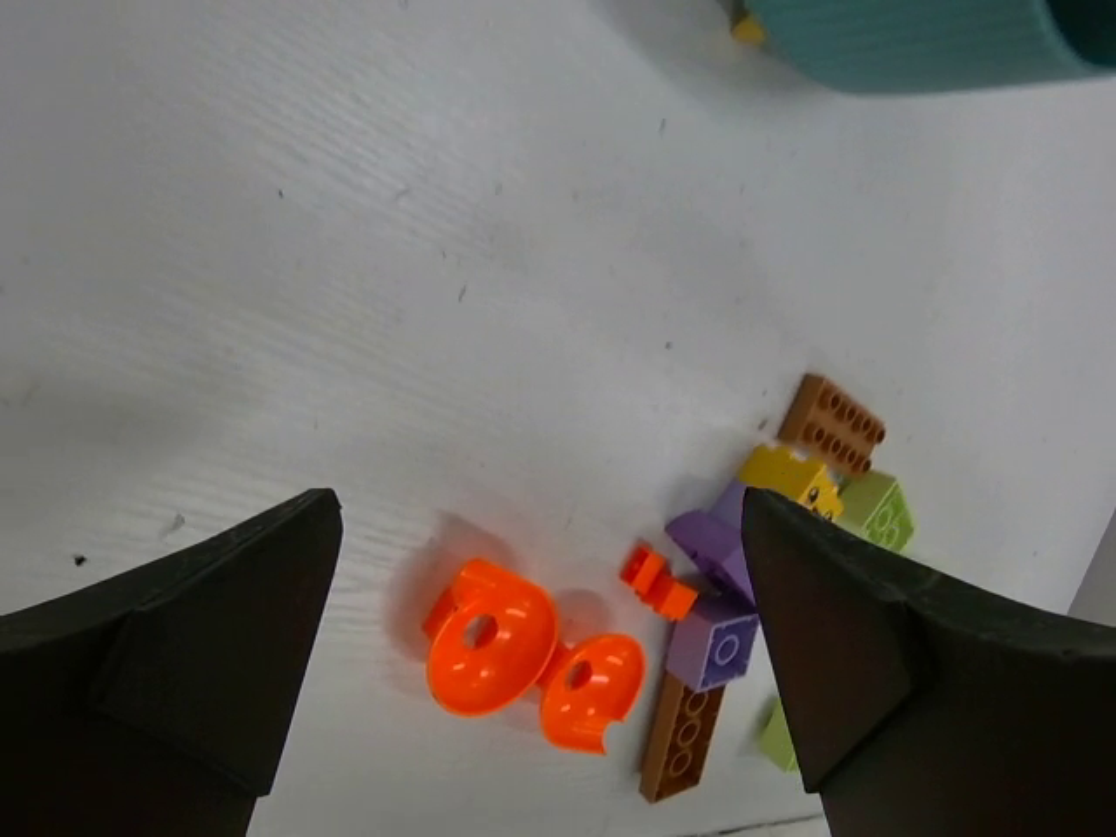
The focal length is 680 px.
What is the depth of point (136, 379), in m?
0.15
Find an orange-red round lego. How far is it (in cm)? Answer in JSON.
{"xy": [490, 628], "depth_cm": 22.8}
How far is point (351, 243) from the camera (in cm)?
17.3
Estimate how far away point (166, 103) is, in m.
0.14
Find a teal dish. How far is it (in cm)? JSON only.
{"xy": [855, 44], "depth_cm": 18.9}
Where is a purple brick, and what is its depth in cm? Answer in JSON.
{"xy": [715, 637], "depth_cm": 27.8}
